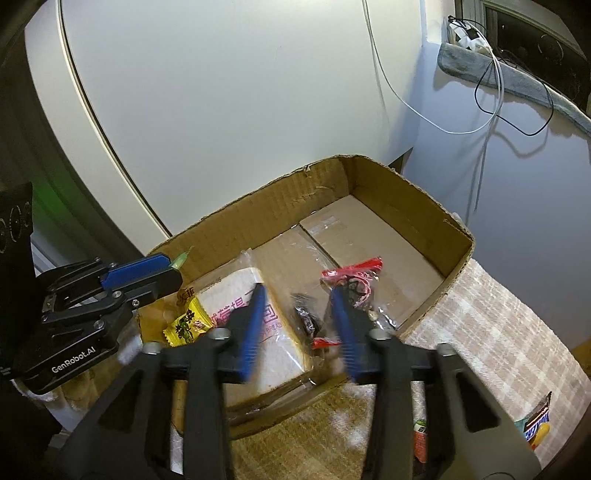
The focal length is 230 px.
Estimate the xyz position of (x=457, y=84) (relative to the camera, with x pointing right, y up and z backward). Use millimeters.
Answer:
(372, 347, -338)

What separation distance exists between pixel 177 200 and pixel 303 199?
0.472ft

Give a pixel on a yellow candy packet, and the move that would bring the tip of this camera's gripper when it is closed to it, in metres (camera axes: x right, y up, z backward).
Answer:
[187,323], offset (-0.084, -0.032, -0.020)

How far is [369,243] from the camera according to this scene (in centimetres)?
22.6

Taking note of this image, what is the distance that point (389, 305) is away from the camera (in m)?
0.180

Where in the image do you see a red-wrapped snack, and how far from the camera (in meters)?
(351, 281), 0.168 meters

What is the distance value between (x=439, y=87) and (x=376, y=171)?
1.393ft

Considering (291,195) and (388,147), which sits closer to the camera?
(291,195)

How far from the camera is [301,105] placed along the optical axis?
0.881 feet

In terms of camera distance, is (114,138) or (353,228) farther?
(353,228)

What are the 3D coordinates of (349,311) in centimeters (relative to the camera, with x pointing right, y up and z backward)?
(2.3, -3.4, -9.2)

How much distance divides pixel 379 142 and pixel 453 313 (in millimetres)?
385

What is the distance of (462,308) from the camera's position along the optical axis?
16.5 centimetres

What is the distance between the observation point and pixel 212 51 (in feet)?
0.523

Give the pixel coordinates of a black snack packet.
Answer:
(307, 321)

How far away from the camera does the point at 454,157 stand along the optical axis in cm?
47.0

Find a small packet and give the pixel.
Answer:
[419, 439]

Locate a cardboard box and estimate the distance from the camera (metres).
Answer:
(414, 199), 0.191 metres

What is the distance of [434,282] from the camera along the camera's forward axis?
0.184 meters

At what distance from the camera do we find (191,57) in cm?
15.1

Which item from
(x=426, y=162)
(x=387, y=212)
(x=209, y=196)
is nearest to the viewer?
(x=387, y=212)

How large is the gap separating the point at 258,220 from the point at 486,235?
64.3 cm
